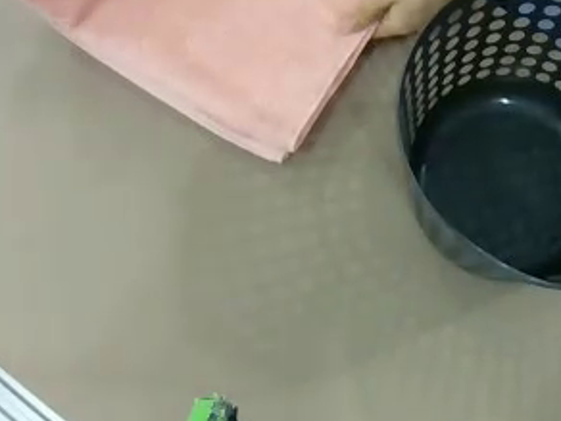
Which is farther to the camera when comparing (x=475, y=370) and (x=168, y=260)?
(x=168, y=260)

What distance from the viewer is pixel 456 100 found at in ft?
2.15

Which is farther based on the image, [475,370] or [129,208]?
[129,208]

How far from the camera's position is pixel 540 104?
0.66m

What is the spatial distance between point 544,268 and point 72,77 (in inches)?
20.70

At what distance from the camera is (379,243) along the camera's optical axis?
0.66 m

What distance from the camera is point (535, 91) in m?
0.65

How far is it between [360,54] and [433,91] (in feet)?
0.32

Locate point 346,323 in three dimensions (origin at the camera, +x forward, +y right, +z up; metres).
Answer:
(0.643, 0.061, -0.106)

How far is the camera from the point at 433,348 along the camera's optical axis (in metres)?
0.63

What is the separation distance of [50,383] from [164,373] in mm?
121

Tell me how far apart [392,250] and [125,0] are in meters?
0.37

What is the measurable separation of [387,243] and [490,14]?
0.24 metres

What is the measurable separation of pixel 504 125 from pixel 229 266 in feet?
0.99

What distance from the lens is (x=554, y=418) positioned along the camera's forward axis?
23.80 inches

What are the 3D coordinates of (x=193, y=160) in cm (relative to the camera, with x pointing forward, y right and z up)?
(69.0, -8.8, 4.9)

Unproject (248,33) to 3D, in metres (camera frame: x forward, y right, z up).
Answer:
(0.681, -0.035, 0.175)

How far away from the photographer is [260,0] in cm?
68.6

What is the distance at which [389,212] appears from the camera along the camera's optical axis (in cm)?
66.0

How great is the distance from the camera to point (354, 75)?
2.265ft
